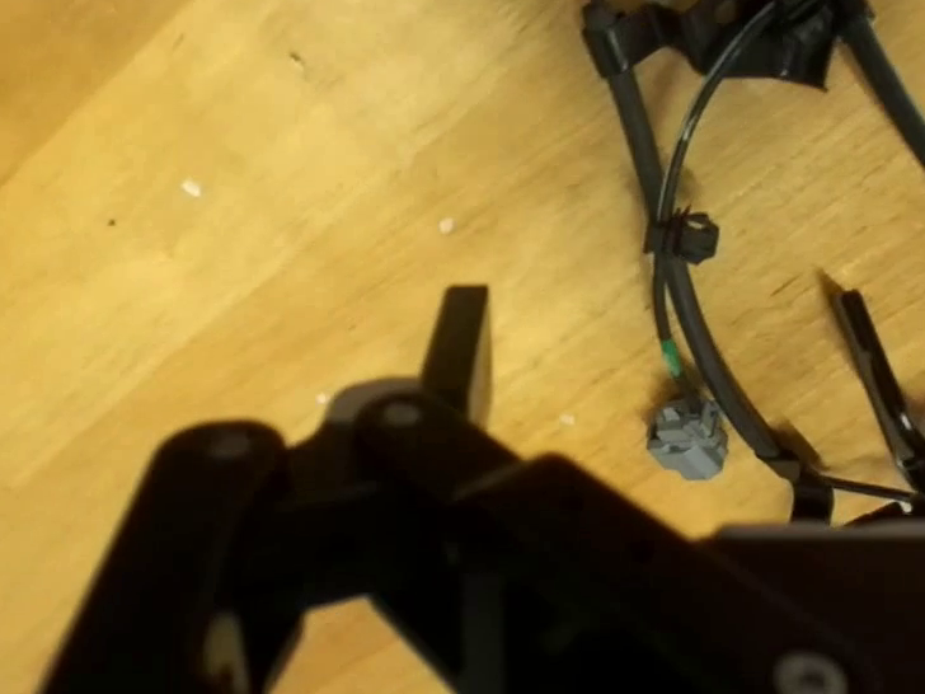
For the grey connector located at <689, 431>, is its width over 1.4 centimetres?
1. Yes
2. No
1. Yes
